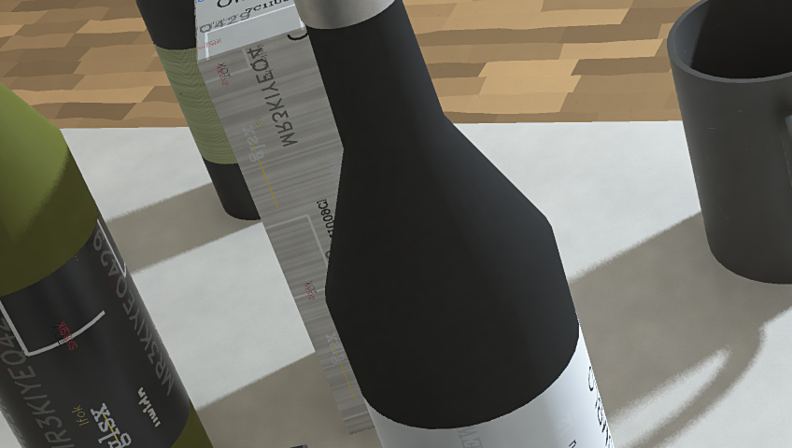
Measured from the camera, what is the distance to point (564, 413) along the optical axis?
0.513m

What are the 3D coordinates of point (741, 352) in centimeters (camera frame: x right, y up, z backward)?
(15.3, -5.7, -71.1)

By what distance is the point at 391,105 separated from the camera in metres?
0.458

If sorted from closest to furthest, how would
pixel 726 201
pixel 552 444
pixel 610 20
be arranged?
pixel 552 444 < pixel 726 201 < pixel 610 20

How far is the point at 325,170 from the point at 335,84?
201mm

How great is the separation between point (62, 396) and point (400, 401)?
0.711ft

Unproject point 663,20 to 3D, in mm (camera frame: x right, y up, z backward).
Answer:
(371, 283, -2215)

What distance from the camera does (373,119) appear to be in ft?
1.510

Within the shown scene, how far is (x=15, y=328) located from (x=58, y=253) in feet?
0.119

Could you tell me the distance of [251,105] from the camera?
0.636 meters

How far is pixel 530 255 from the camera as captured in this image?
488 millimetres

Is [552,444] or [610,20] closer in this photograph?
[552,444]

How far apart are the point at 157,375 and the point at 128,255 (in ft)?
0.755

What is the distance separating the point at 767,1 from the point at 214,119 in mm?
301

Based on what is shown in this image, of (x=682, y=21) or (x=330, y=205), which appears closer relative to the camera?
(x=330, y=205)

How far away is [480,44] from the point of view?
7.555 ft

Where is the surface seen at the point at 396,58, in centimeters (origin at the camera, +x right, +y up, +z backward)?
(0.0, 4.7, -45.3)

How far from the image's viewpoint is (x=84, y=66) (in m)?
2.605

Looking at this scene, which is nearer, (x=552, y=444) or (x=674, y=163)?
(x=552, y=444)

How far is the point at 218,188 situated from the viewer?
0.907 m

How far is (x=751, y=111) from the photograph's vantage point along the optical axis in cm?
68.4

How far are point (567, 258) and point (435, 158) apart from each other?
0.339 m

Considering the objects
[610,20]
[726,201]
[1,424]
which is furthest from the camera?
[610,20]
